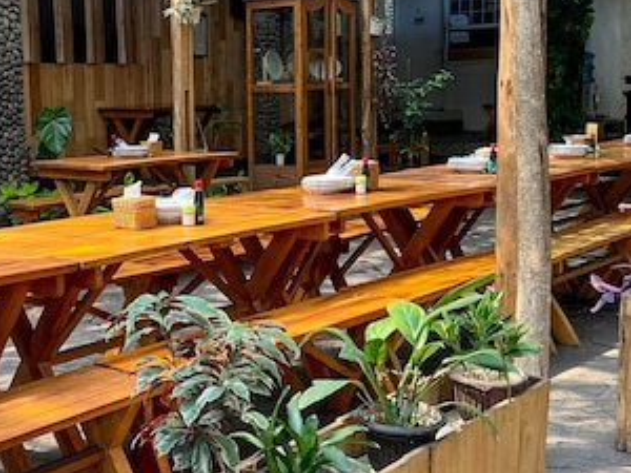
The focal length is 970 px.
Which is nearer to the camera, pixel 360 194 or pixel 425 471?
pixel 425 471

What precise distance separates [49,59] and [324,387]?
29.5ft

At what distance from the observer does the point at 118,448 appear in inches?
103

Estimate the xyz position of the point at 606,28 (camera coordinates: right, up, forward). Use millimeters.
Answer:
(3863, 2785, 13261)

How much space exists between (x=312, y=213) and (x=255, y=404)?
2.61 feet

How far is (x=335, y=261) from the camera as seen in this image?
4.95m

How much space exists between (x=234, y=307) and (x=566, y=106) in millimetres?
8370

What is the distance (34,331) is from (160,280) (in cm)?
108

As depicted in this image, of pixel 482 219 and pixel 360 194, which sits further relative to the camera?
pixel 482 219

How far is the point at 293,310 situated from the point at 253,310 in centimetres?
61

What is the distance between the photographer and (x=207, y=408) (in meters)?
1.86

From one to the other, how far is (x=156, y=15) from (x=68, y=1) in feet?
4.17

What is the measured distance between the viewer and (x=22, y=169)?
789 cm

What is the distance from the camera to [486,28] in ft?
47.7

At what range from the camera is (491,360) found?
2.19 meters

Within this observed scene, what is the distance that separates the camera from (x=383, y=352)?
2055 mm

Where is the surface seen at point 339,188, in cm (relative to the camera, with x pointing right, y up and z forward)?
(11, 22, 449)

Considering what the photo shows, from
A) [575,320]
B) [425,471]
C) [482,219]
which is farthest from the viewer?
[482,219]

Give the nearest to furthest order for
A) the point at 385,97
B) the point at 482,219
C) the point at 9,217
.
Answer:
the point at 9,217 < the point at 482,219 < the point at 385,97

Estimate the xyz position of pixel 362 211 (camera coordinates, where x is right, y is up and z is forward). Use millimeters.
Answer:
(194, 107, 4100)

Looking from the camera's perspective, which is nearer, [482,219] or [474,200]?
[474,200]

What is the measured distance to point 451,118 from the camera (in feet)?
48.7

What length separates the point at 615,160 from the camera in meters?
6.18
